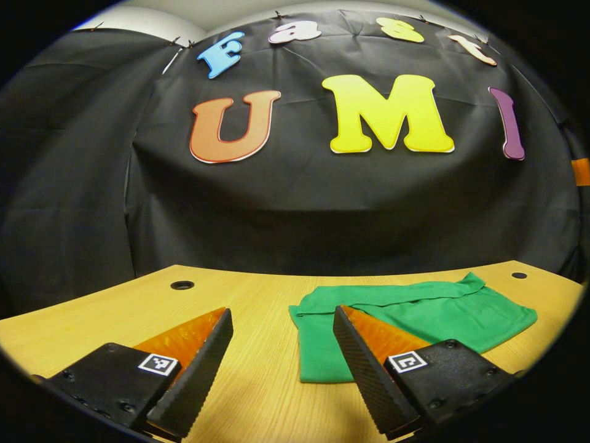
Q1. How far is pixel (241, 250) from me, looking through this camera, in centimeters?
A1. 51.8

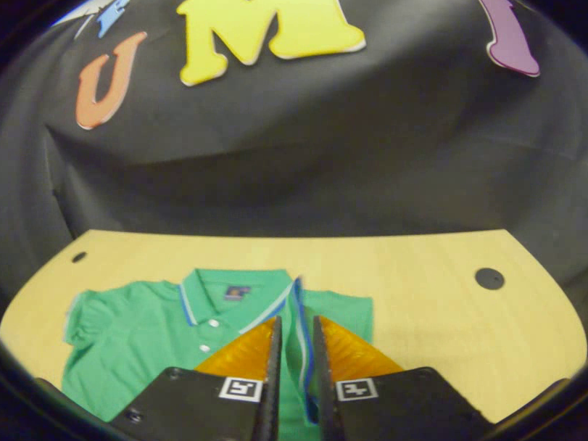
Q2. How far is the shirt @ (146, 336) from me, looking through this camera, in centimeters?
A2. 22.5

